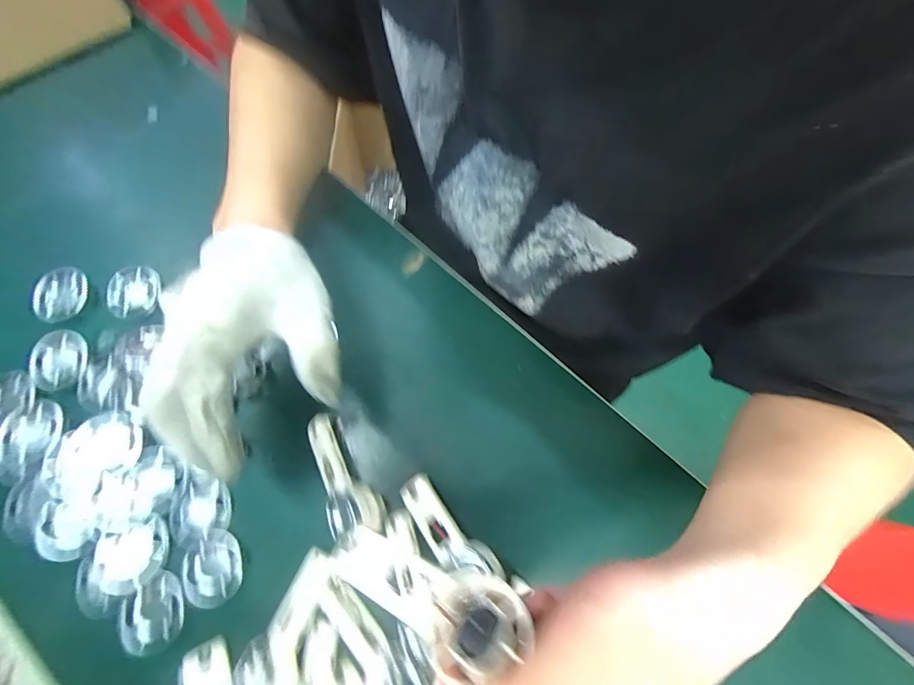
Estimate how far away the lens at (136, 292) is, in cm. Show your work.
Endpoints: (105, 292), (161, 292)
Actual span ≈ 4.7 cm
Span in pixels = 161 − 105 = 56 px
Focal length ≈ 390 px
Distance = focal length × actual span ÷ span in pixels = 390 × 4.7 ÷ 56 = 32.7 cm
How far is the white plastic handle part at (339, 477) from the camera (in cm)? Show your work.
Endpoints: (325, 413), (353, 529)
Actual span ≈ 8.4 cm
Span in pixels = √((353 − 325)² + (529 − 413)²) = 119 px
Distance = focal length × actual span ÷ span in pixels = 390 × 8.4 ÷ 119 = 27.5 cm
